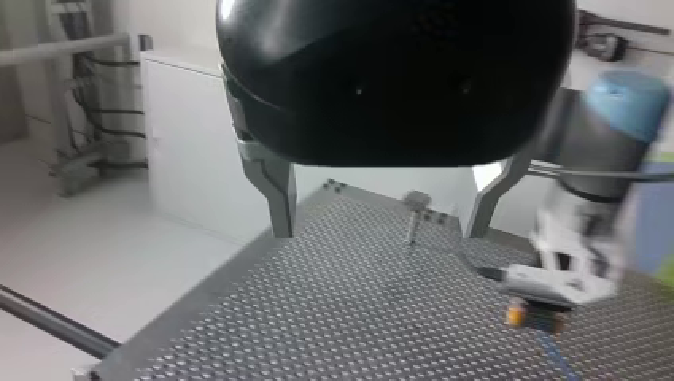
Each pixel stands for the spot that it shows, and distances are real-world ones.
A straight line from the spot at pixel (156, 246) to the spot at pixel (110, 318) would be 0.44 m long.
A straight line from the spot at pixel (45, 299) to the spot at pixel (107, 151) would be 1.07 m long.
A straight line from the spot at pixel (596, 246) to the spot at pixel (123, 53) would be 2.37 m long.
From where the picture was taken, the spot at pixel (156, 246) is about 2.02 m away.
